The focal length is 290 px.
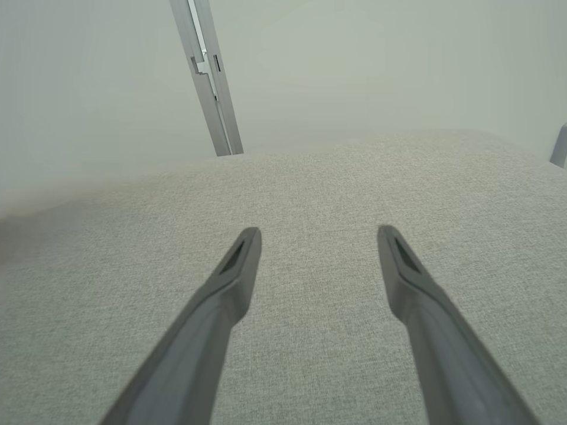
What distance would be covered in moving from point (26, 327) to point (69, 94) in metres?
0.72

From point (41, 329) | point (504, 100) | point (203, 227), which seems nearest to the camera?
point (41, 329)

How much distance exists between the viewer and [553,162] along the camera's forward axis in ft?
2.70

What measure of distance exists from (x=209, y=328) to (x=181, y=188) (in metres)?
0.36

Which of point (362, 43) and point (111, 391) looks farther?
point (362, 43)

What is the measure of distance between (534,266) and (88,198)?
1.714 feet

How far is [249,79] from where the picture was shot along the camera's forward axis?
28.83 inches

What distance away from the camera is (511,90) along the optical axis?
726 millimetres

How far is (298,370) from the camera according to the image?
189 millimetres

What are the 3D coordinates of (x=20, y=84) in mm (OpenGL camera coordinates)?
(-650, 319, -741)

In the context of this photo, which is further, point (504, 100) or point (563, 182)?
point (504, 100)

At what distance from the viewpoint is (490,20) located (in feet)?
2.11

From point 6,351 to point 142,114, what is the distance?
0.67 meters

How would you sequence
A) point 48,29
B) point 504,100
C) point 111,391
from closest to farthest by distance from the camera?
point 111,391
point 48,29
point 504,100

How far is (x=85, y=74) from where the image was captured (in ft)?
2.39

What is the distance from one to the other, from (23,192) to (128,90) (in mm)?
373

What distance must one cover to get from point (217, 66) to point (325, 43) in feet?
0.88

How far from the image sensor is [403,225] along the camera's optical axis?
277 mm

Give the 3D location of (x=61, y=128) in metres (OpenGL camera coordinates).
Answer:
(-0.586, 0.223, -0.799)

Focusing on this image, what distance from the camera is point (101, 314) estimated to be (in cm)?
24.3

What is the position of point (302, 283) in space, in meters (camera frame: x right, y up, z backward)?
(0.016, -0.058, -0.239)

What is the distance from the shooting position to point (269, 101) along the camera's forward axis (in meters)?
0.76

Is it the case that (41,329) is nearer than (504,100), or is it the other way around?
(41,329)
